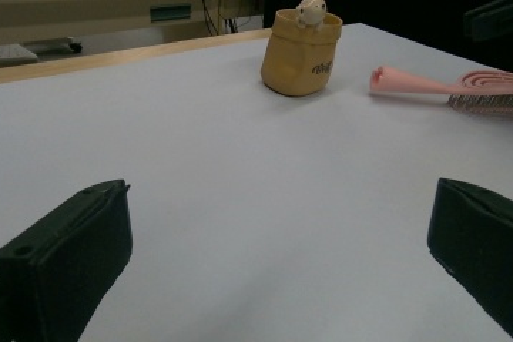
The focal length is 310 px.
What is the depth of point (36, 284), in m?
0.053
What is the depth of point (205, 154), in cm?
25.6
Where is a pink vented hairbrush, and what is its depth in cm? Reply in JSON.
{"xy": [490, 93], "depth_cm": 35.3}
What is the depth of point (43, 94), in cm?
30.5
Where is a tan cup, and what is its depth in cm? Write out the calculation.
Position in the image: (299, 53)
Endpoints: (289, 94), (307, 25)
Size in the image = √((307 − 289)² + (94 − 25)²) = 71 px
Real size ≈ 7.2 cm
Depth = focal length × real size / size in the image = 310 × 7.2 / 71 = 31.4 cm
